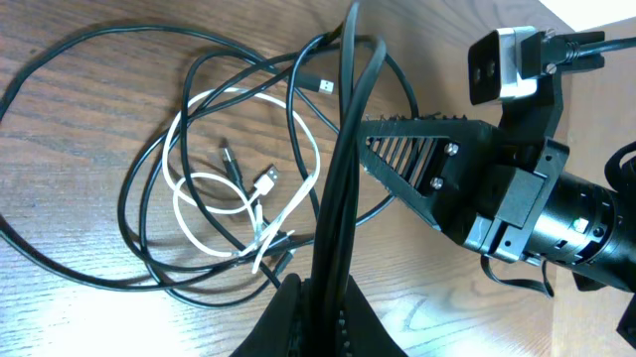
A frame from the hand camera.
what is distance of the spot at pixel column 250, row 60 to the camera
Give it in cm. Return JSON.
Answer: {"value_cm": 28.7}
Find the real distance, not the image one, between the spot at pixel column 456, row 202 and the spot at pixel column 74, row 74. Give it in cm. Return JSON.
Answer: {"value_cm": 26.0}
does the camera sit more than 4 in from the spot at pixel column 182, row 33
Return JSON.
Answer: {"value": true}
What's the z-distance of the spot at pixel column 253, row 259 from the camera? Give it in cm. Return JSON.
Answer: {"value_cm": 29.9}
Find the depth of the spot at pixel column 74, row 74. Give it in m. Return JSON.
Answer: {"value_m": 0.215}
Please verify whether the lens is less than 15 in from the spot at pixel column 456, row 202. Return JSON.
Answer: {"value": true}
